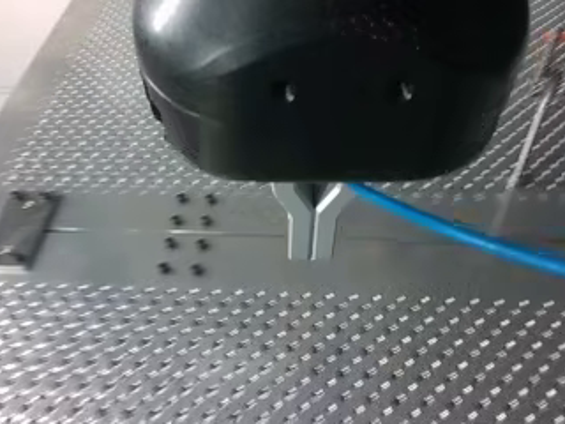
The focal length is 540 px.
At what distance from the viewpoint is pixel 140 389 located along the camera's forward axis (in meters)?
0.408

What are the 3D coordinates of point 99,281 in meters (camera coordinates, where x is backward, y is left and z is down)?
(-0.480, 0.165, 0.063)

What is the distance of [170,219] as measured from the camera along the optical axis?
527 millimetres

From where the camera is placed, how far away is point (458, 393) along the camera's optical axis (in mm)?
400

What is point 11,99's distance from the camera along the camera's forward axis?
2.223 ft

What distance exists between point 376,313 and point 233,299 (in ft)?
0.401

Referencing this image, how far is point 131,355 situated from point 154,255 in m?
0.103

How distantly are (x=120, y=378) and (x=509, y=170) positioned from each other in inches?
16.69

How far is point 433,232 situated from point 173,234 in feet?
0.809

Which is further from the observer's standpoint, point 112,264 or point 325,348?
point 112,264

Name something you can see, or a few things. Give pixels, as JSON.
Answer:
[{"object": "cable", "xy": [488, 246]}]

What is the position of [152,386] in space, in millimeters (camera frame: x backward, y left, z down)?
(-410, 101, 135)

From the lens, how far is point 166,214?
53.4 cm

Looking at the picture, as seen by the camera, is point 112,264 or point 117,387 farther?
point 112,264

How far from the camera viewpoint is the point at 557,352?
1.373ft

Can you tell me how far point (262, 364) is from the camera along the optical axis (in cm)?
41.9

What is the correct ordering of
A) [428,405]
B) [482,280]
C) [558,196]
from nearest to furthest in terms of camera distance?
[428,405], [482,280], [558,196]

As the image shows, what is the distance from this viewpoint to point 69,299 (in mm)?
468
